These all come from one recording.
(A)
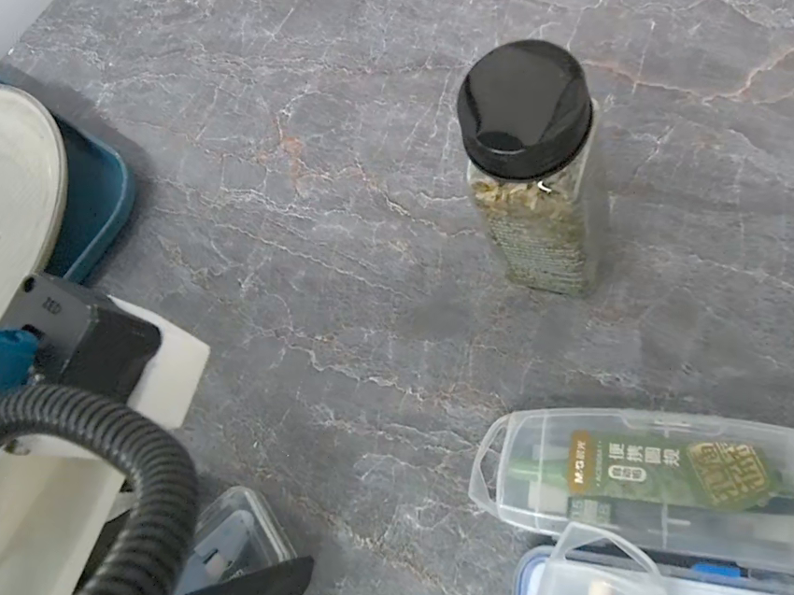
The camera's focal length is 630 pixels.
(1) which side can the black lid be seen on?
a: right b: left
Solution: a
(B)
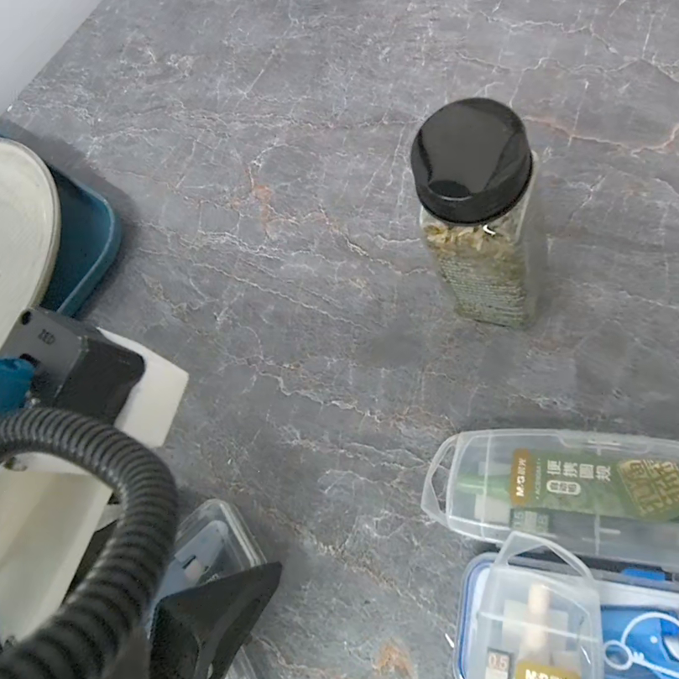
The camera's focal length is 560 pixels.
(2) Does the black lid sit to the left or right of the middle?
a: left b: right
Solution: b
